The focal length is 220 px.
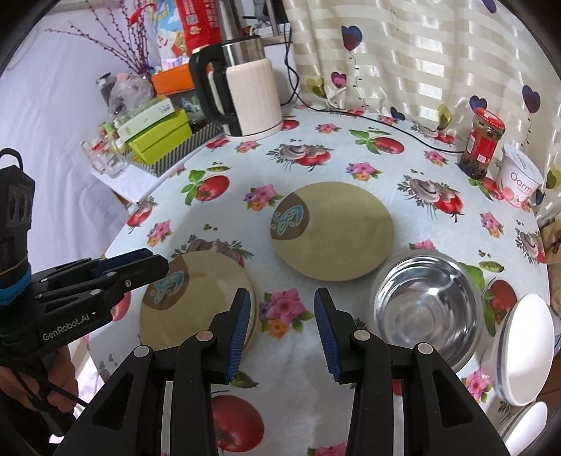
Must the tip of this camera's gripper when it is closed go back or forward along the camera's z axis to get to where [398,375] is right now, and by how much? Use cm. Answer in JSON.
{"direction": "back", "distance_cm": 6.6}

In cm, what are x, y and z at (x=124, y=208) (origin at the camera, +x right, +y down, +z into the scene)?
(-84.8, -16.2, 95.0)

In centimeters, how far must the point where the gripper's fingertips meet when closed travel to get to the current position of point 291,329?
9.3

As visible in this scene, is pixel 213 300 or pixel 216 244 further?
pixel 216 244

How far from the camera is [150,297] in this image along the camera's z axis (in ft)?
0.752

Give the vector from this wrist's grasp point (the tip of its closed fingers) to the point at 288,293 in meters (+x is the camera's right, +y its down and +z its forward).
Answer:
(0.008, 0.023, 0.098)

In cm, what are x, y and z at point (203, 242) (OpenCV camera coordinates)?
(-10.7, 0.6, 29.1)

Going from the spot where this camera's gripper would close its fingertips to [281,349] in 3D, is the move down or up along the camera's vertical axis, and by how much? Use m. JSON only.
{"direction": "down", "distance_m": 0.073}

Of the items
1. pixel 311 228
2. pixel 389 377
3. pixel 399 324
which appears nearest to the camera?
pixel 389 377

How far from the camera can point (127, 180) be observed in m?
0.482

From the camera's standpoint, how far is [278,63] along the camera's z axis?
432 mm

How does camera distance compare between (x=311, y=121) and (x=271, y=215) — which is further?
(x=311, y=121)

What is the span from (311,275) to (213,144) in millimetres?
413

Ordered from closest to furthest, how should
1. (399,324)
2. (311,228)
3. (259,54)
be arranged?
(399,324) → (311,228) → (259,54)

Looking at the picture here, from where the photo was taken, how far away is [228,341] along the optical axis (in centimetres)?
7.6

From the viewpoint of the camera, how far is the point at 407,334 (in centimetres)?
17.5

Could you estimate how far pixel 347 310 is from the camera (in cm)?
20.5

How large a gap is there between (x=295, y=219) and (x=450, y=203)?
0.251 meters

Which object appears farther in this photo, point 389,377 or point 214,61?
point 214,61

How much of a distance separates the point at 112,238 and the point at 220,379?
4.200 ft

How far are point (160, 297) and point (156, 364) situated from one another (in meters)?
0.201

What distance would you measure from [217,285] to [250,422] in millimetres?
155

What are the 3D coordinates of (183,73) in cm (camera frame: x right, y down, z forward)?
(-25.6, -44.0, 40.6)

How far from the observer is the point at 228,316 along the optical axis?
0.091 m

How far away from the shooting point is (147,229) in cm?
33.4

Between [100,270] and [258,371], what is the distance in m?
0.171

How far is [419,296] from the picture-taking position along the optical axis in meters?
0.195
